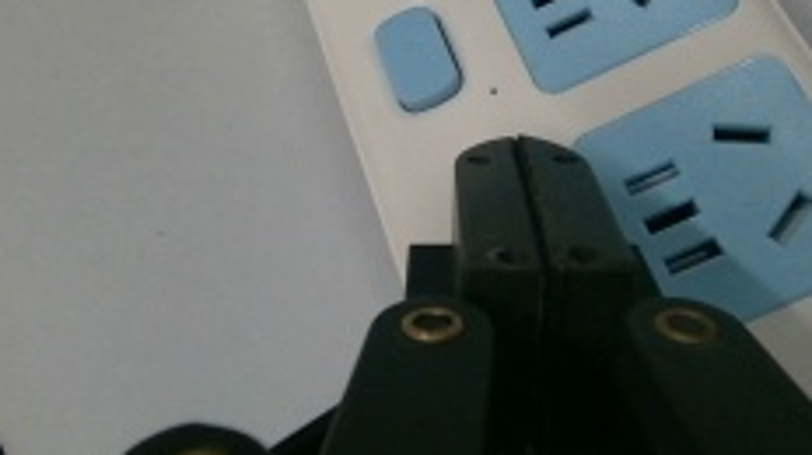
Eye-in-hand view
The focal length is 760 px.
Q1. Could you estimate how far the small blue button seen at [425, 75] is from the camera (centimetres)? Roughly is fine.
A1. 13 centimetres

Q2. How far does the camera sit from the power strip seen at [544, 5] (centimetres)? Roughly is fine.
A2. 13 centimetres

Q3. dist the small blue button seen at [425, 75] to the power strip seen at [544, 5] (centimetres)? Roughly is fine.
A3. 2 centimetres

